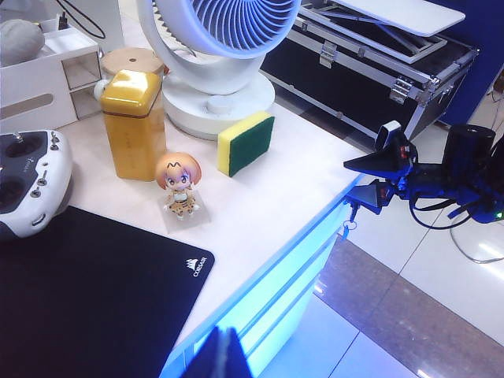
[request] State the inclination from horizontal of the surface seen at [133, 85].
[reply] about 1 deg
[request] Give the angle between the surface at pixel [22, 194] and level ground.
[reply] about 9 deg
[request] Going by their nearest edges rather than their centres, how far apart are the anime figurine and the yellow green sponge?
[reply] about 7.9 centimeters
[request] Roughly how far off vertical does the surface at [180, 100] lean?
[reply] about 80 deg
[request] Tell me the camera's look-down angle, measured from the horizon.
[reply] about 45 deg
